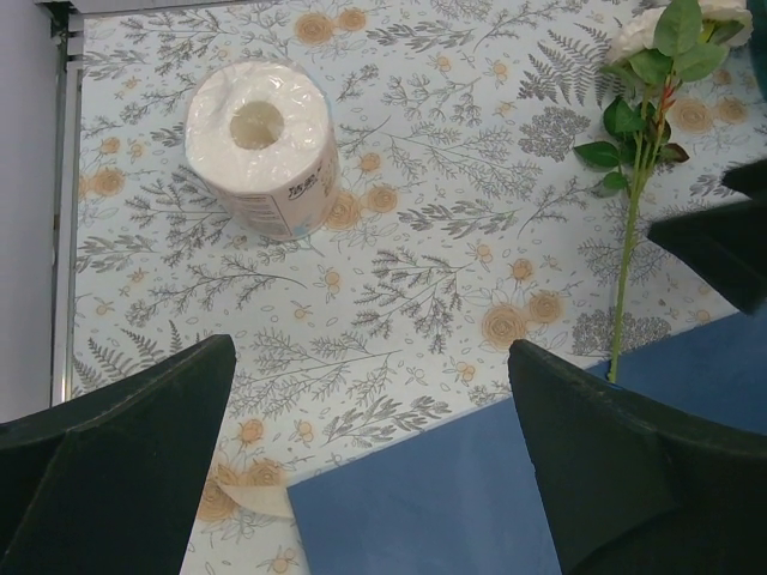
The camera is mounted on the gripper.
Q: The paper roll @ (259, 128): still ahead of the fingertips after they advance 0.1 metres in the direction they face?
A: yes
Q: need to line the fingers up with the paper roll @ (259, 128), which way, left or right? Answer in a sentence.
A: Aligning the TCP with the paper roll @ (259, 128) requires a shift to the left.
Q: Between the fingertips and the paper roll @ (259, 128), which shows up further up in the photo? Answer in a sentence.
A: In the photo, the paper roll @ (259, 128) appears further up.
